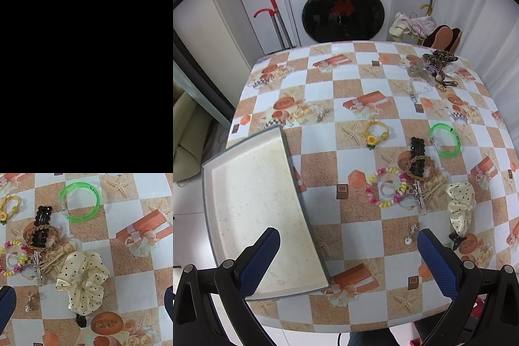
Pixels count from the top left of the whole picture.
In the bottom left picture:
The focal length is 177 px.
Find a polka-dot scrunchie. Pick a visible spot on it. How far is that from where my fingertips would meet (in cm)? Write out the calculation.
Where the fingertips would meet: at (91, 286), depth ≈ 12.9 cm
Polka-dot scrunchie: at (86, 280), depth ≈ 24.9 cm
Ahead = object depth − fingertip depth = 24.9 − 12.9 = 12.0 cm
Right of the fingertips ≈ -0.7 cm
Down from the fingertips ≈ 2.4 cm
Straight-line distance = √(ahead² + right² + down²) = √(12.0² + (-0.7)² + 2.4²) = 12.3 cm
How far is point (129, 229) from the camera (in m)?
0.30
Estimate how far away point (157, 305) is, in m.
0.26
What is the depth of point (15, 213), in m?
0.33
